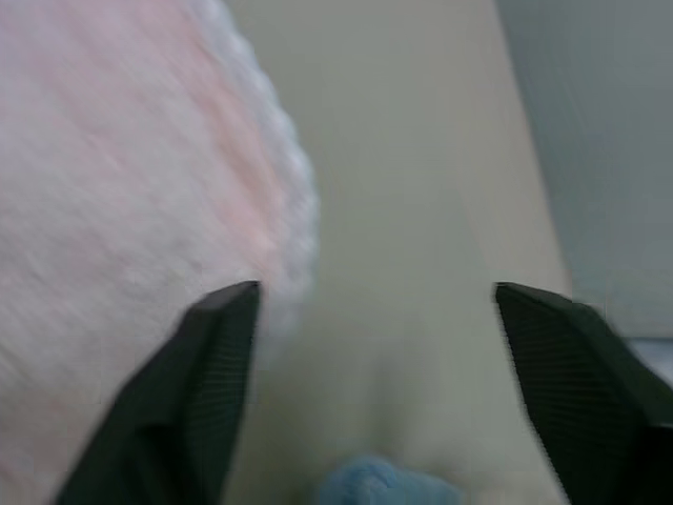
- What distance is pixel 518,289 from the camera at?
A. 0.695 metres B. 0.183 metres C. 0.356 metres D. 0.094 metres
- D
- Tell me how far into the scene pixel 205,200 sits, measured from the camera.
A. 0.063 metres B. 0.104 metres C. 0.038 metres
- B
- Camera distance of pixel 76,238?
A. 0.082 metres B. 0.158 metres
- A
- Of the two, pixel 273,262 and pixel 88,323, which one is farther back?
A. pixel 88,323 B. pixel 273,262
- B
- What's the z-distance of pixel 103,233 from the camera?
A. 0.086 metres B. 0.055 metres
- A
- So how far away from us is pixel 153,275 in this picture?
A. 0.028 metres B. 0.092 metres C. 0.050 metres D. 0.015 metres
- B
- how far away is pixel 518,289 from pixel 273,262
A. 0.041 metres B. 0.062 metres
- B
